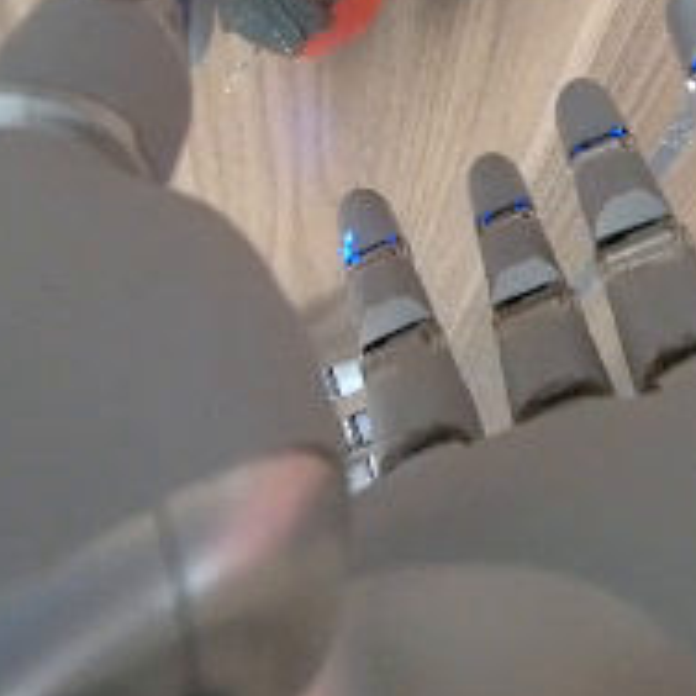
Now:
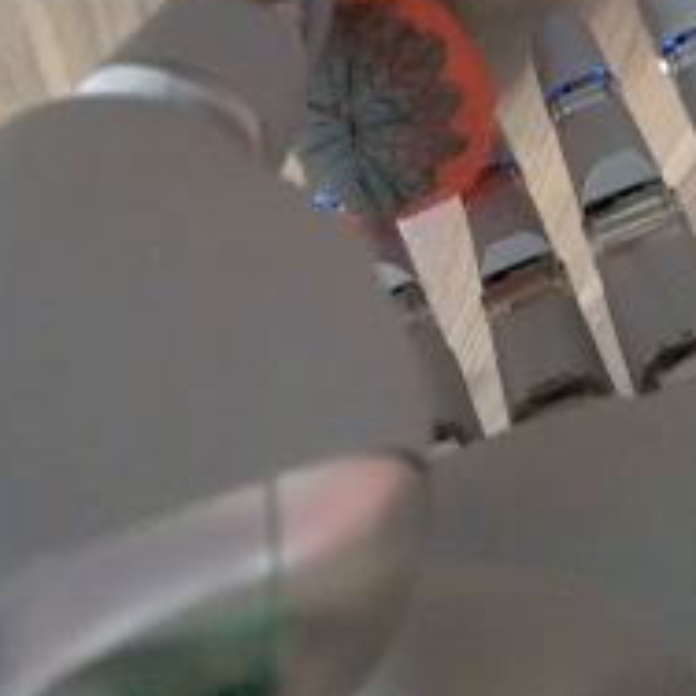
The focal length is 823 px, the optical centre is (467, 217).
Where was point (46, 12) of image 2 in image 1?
out of view
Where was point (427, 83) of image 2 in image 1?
out of view
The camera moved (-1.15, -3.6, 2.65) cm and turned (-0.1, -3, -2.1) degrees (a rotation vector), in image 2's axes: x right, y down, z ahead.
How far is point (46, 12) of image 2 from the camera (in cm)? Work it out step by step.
In image 1: out of view, so can't triangulate
Depth by eye ≈ 14.1 cm
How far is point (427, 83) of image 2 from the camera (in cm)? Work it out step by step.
In image 1: out of view, so can't triangulate
Depth by eye ≈ 14.5 cm
